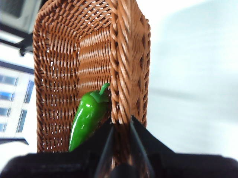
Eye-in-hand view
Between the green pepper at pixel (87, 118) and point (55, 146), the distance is ten centimetres.
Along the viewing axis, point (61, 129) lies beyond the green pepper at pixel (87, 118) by six centimetres.
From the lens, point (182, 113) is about twenty-eight centimetres away.
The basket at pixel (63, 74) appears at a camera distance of twenty-six centimetres.
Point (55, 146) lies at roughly twenty-five centimetres from the camera.
